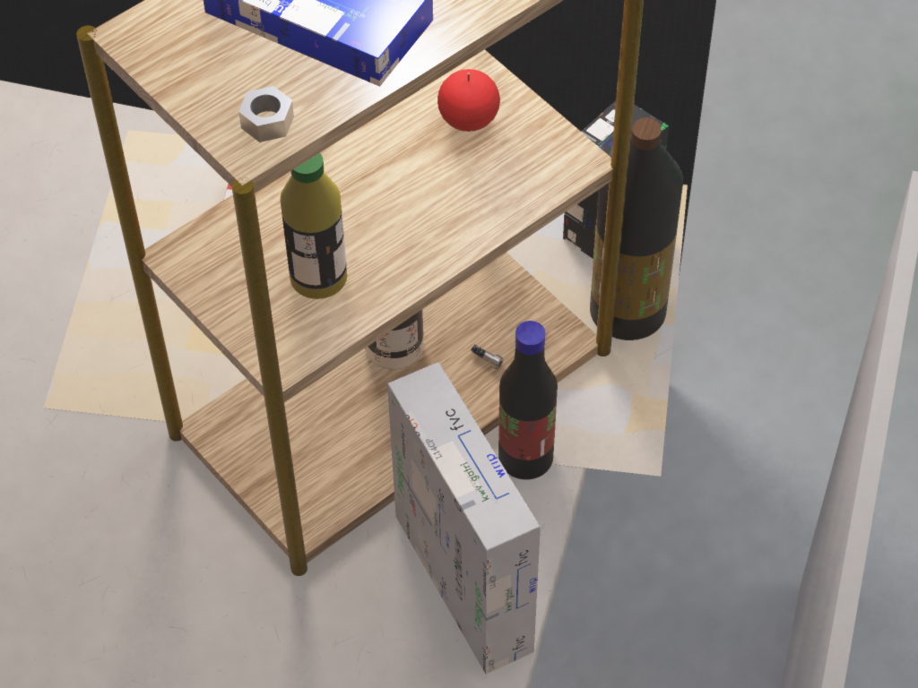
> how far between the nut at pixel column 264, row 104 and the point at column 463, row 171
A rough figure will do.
Estimated: 0.4 metres.
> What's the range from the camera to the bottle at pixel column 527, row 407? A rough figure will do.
Maybe 2.1 metres.
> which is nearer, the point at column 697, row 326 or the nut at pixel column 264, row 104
The nut at pixel column 264, row 104 is closer to the camera.
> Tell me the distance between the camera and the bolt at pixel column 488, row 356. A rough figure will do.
About 2.2 metres.
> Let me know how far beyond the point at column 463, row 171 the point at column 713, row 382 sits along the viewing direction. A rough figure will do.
My estimate is 1.2 metres.
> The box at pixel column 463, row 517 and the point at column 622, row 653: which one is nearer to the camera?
The box at pixel column 463, row 517 is closest.
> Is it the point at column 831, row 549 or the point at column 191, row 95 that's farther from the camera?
My answer is the point at column 831, row 549.
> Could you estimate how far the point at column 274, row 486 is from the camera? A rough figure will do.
Looks like 2.2 metres.
